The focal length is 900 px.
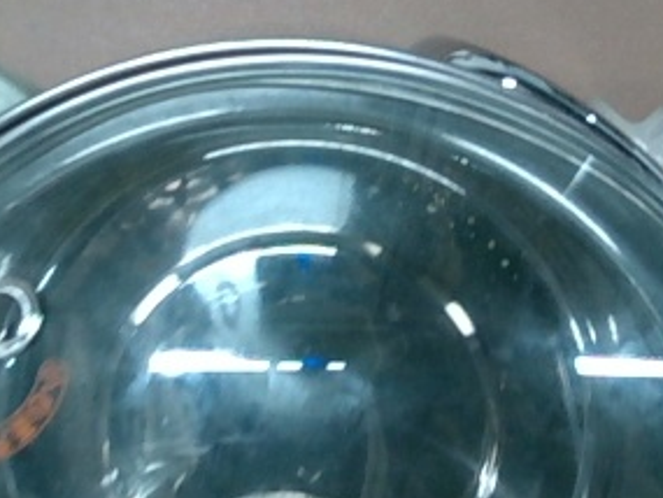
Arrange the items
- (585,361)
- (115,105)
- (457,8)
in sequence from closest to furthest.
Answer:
(115,105)
(585,361)
(457,8)

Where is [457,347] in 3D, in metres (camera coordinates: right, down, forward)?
(0.040, 0.031, 0.286)

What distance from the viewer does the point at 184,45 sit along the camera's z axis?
0.318 metres

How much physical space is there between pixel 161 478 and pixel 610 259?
0.155 metres

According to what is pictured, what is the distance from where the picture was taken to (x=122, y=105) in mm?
193

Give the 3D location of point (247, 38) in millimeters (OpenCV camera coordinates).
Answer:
(-29, -74, 318)

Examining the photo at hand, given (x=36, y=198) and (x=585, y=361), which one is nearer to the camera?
(x=36, y=198)

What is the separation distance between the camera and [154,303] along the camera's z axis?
26.9cm

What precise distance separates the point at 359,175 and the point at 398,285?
1.55 inches

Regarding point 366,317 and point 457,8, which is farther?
point 457,8

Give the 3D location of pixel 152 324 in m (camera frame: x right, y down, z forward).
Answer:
(-0.054, 0.023, 0.271)

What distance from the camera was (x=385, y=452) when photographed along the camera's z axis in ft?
0.946

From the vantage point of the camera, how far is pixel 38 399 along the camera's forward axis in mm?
245

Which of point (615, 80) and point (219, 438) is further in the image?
point (615, 80)

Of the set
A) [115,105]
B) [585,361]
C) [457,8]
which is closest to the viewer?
[115,105]

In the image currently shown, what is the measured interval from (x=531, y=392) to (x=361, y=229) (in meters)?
0.074

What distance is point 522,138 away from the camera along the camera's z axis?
19.5 cm

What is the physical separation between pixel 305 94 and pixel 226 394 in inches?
4.86

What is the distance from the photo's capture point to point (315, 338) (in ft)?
0.926

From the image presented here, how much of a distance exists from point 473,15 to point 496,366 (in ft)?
0.409

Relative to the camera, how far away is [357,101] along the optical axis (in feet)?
0.638

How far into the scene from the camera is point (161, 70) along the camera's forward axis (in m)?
0.187

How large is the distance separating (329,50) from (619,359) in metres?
0.118
